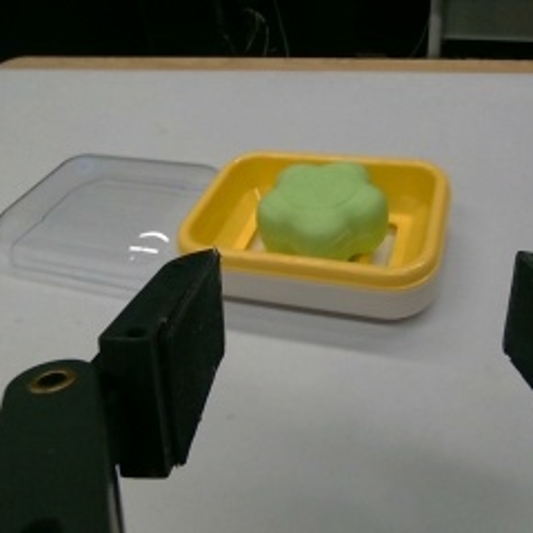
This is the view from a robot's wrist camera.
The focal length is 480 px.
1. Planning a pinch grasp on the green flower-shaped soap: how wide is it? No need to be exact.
approx. 62 millimeters
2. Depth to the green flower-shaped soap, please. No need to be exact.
approx. 223 millimeters
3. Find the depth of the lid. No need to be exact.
approx. 311 millimeters
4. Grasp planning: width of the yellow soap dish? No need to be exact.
approx. 129 millimeters
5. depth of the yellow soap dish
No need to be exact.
approx. 209 millimeters
